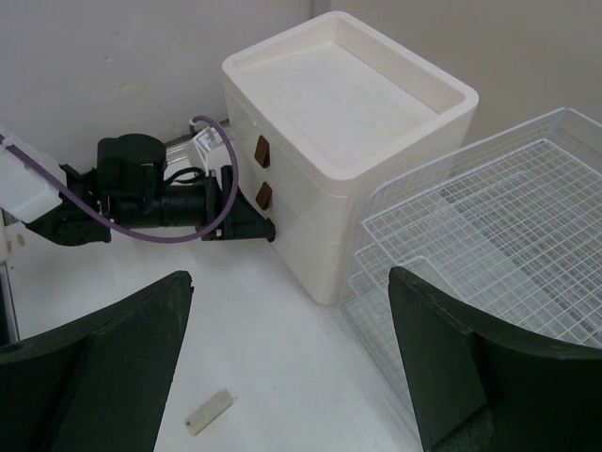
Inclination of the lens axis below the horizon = 51 degrees
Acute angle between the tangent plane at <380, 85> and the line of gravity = 89 degrees
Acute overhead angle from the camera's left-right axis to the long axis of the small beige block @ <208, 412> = 42 degrees
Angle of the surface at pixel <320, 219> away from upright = 0 degrees
